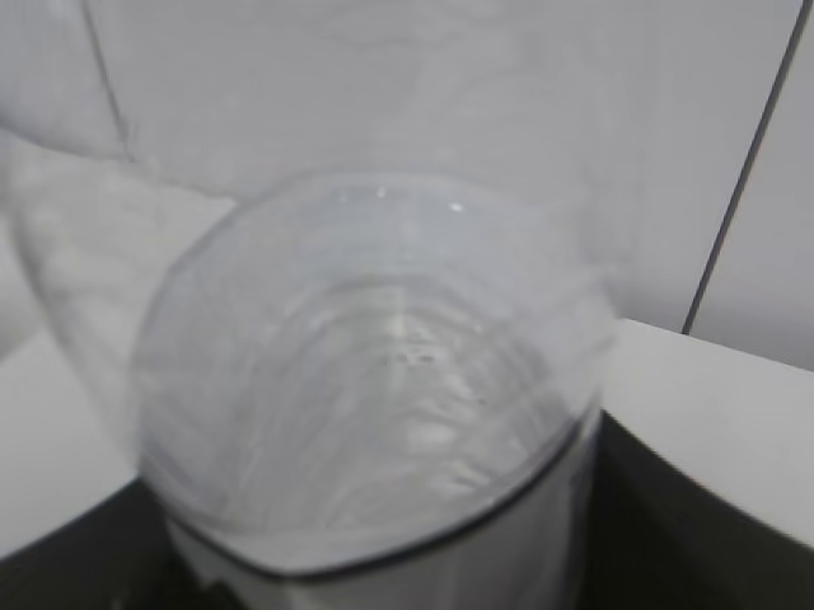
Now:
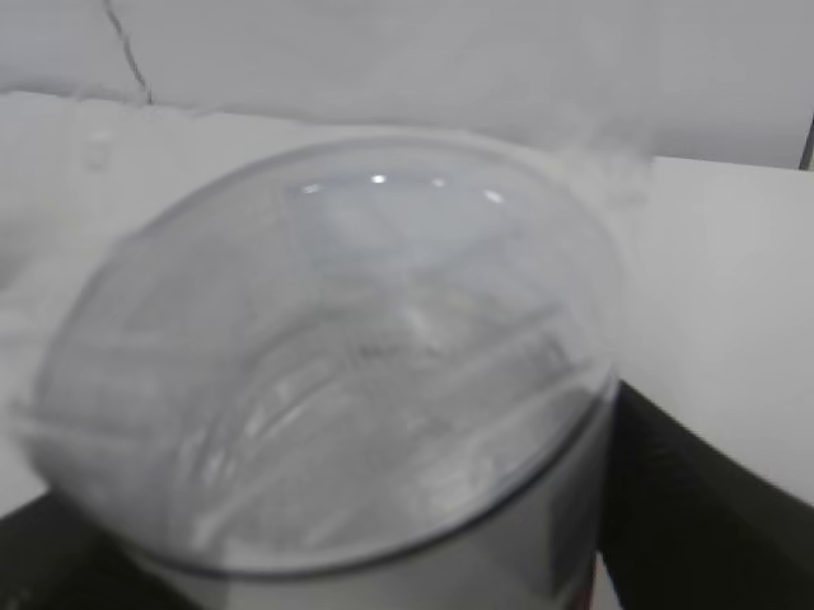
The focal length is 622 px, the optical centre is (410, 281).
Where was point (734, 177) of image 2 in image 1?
[633, 330]
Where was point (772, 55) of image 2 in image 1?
[670, 239]
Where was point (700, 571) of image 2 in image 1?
on the gripper
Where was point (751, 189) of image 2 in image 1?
[644, 344]
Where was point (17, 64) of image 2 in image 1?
[2, 111]
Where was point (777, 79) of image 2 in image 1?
[673, 257]
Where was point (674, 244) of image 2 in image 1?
[580, 387]
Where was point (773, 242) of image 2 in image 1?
[655, 395]
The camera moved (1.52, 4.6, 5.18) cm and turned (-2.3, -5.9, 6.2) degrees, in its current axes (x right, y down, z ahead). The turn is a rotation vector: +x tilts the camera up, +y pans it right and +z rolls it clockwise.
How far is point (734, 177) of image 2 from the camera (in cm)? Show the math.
Same point in image 1: (633, 330)
Lens distortion: small
With the camera's turn undone = (633, 330) rotated by (2.3, 5.9, -6.2) degrees = (711, 278)
Disparity in y = 278 − 177 = 101 px
Pixels from centre = 278 − 281 = -3 px
Depth = (focal length × move down − pixels from centre × move ahead) ÷ disparity = (622 × 4.6 − (-3) × 5.18) ÷ 101 = (2861.2 − (-15.54)) ÷ 101 = 2876.74 ÷ 101 = 28.5 cm
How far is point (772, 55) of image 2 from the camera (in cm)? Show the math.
Same point in image 1: (670, 239)
Lens distortion: small
With the camera's turn undone = (670, 239) rotated by (2.3, 5.9, -6.2) degrees = (742, 178)
Disparity in y = 178 − 55 = 123 px
Pixels from centre = 178 − 281 = -103 px
Depth = (focal length × move down − pixels from centre × move ahead) ÷ disparity = (622 × 4.6 − (-103) × 5.18) ÷ 123 = (2861.2 − (-533.54)) ÷ 123 = 3394.74 ÷ 123 = 27.6 cm
